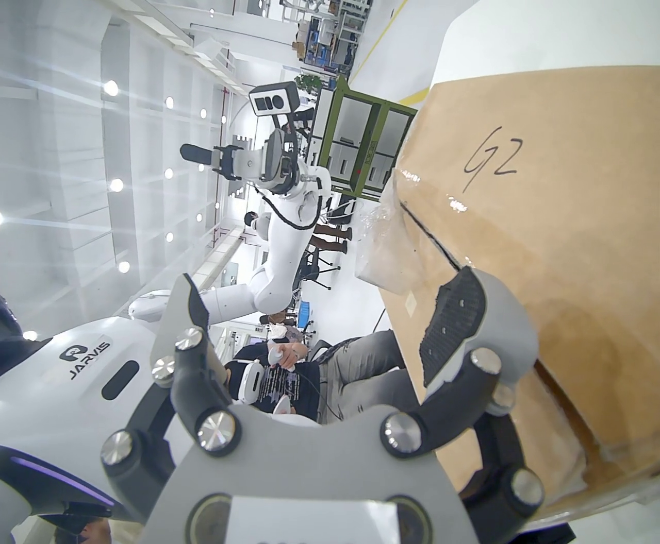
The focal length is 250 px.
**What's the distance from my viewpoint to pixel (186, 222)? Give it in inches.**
around 220.4 inches

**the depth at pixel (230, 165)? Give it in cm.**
around 34.9 centimetres

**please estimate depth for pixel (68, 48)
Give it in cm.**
around 289.1 centimetres

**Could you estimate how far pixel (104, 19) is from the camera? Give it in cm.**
around 317.9 centimetres

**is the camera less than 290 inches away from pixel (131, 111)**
yes

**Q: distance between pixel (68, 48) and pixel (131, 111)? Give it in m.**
around 1.117 metres

